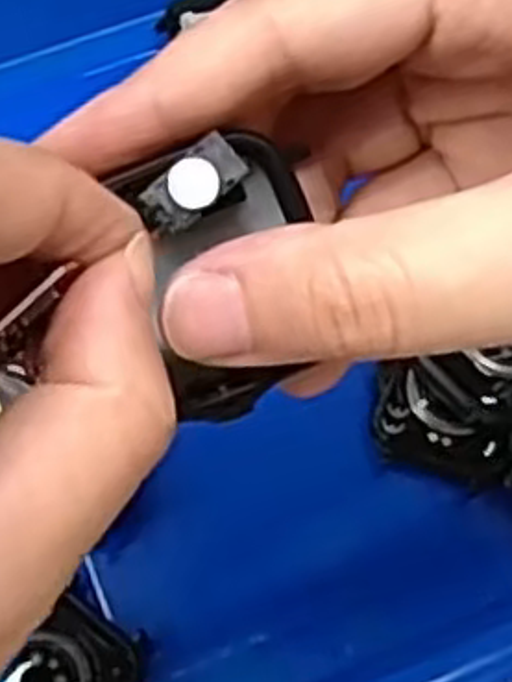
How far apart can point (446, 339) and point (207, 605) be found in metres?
0.170

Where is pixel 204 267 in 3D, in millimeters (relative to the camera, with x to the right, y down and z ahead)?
(-7, -10, 161)

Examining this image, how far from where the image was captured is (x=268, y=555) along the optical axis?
0.311m

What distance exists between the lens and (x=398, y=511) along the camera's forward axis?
313mm

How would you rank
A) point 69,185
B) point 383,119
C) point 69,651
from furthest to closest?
point 69,651
point 383,119
point 69,185

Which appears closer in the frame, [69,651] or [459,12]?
[459,12]

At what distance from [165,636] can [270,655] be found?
0.086ft

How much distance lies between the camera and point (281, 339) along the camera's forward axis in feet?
0.526

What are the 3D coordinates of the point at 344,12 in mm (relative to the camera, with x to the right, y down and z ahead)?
(12, -44, 159)

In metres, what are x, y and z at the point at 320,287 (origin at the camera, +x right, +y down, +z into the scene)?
(0.008, -0.007, 0.154)

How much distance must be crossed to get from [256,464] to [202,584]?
0.110 feet

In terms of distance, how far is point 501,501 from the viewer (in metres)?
0.307

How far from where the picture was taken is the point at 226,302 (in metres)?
0.160

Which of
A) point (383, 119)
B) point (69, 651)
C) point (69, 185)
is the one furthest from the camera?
point (69, 651)

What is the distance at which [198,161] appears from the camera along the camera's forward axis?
165 mm

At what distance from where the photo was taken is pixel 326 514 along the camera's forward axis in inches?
12.41

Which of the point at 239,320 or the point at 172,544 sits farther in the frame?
the point at 172,544

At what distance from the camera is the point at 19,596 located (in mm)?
142

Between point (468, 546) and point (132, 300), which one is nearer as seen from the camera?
point (132, 300)

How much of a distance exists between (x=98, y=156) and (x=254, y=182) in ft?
0.078

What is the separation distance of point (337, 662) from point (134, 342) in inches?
6.86

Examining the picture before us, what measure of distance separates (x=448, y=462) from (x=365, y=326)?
0.542ft

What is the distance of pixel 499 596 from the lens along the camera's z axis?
30.2 centimetres
